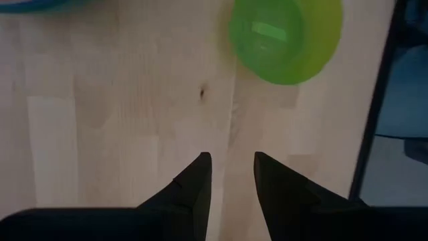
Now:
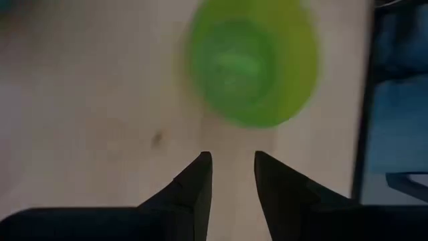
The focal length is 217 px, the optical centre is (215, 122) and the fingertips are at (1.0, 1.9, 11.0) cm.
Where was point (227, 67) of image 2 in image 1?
[258, 33]
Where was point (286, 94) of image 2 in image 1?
[309, 57]
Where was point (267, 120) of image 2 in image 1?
[291, 79]
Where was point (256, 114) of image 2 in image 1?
[282, 74]
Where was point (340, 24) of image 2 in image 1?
out of view
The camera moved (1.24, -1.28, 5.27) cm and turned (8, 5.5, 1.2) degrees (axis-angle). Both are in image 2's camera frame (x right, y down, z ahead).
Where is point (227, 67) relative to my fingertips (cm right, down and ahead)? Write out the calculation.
Same point in image 1: (258, 33)
Lens distortion: small
Without the rotation = (258, 33) rotated by (-8, -5.5, -1.2) degrees = (234, 67)
Parallax in x = 234 - 227 = 7 px, too small to triangulate
Estimated depth ≈ 21.3 cm
Right of the camera = (x - centre x) · depth / focal length = (227 - 215) · 21.3 / 217 = 1.2 cm
Down from the camera = (y - centre y) · depth / focal length = (67 - 122) · 21.3 / 217 = -5.4 cm
From the fingertips = (right, down, depth) - fingertips = (1.2, -5.4, 21.3) - (1.0, 1.9, 11.0) = (0.2, -7.3, 10.3) cm
Between the fingers? no
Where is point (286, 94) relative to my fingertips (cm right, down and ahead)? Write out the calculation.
Same point in image 1: (309, 57)
Lens distortion: small
Without the rotation = (309, 57) rotated by (-8, -5.5, -1.2) degrees = (282, 89)
Parallax in y = 89 - 94 = -5 px, too small to triangulate
Estimated depth ≈ 21.8 cm
Right of the camera = (x - centre x) · depth / focal length = (286 - 215) · 21.8 / 217 = 7.1 cm
Down from the camera = (y - centre y) · depth / focal length = (94 - 122) · 21.8 / 217 = -2.8 cm
From the fingertips = (right, down, depth) - fingertips = (7.1, -2.8, 21.8) - (1.0, 1.9, 11.0) = (6.1, -4.7, 10.8) cm
Between the fingers? no
